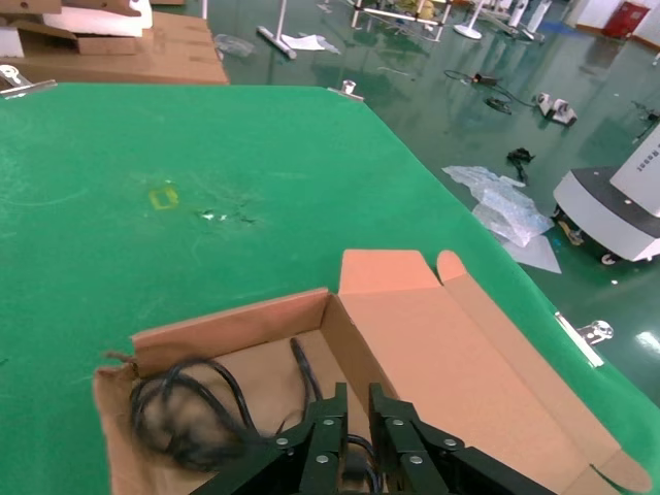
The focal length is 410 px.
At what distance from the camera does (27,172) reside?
18.29 inches

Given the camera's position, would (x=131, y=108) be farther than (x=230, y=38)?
No

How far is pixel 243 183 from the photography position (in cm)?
55.4

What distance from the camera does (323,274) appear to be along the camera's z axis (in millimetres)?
473

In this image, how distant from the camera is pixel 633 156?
1916 millimetres

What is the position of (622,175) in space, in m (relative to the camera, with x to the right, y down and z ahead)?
(1.435, -0.367, 1.976)

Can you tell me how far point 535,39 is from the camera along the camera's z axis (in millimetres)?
5389

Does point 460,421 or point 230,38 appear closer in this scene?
point 460,421

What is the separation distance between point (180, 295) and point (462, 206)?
0.446 m

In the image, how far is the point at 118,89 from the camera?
64.4 centimetres

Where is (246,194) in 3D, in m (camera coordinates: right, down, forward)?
(-0.114, -0.074, 0.540)

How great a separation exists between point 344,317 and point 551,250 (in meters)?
1.873

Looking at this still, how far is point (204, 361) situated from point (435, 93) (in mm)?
3246

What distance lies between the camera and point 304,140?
0.674 metres

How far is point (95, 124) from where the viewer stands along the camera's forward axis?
0.562 m

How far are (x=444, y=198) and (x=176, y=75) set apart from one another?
1.240 meters

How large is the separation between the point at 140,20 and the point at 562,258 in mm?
2054

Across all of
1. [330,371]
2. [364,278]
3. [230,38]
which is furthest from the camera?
[230,38]

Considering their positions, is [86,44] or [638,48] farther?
[638,48]

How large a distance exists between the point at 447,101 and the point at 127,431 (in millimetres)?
3250

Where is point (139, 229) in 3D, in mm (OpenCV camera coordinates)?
(-216, -23, 451)

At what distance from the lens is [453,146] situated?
256.1 centimetres

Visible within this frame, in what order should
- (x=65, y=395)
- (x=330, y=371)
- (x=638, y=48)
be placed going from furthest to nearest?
1. (x=638, y=48)
2. (x=330, y=371)
3. (x=65, y=395)
